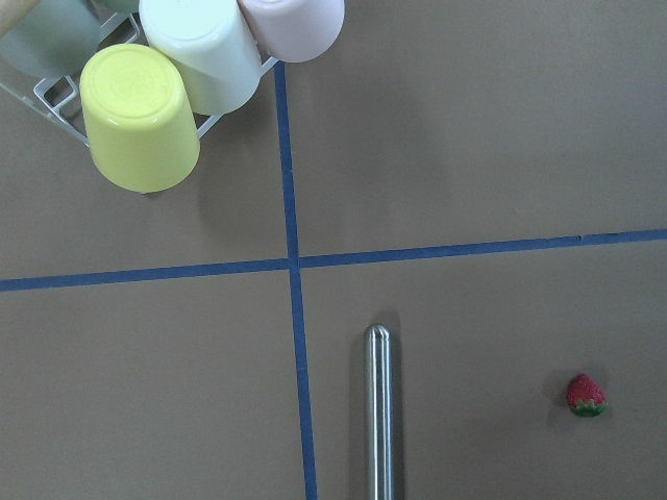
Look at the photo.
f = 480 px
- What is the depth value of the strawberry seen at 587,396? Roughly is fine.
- about 41 cm
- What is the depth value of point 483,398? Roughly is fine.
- about 43 cm
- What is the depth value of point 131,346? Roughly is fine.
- about 42 cm
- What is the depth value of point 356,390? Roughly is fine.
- about 43 cm
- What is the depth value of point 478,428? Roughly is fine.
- about 43 cm
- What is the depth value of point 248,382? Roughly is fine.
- about 42 cm
